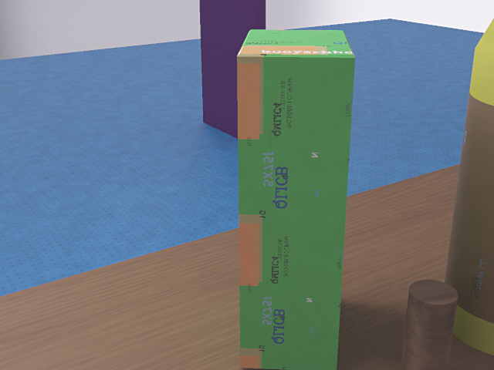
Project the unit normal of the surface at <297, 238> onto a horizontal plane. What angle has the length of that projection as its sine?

90°

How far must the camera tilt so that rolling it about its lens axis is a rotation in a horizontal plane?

68°

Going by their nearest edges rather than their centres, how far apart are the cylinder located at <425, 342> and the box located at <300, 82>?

3 cm

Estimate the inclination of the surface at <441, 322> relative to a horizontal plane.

90°

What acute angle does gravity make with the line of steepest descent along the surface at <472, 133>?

0°

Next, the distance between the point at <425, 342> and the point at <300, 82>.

11 cm

